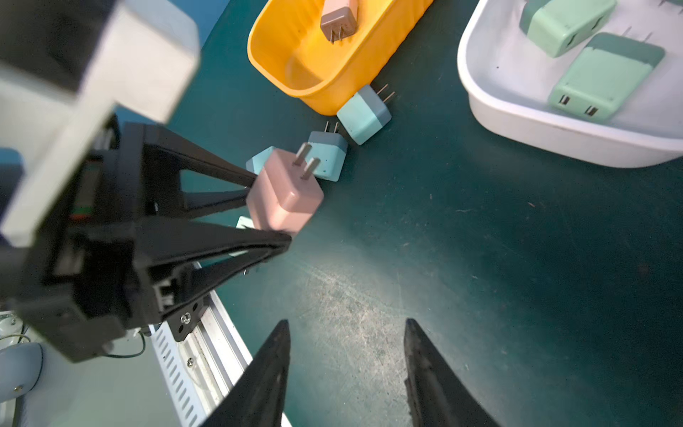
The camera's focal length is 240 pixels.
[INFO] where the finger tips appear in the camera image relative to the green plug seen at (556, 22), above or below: below
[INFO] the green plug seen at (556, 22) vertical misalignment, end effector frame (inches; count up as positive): 5
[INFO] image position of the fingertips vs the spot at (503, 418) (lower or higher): higher
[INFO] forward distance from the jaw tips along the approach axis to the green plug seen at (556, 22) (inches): 7
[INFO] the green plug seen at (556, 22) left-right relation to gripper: right
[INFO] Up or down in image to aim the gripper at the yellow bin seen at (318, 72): up
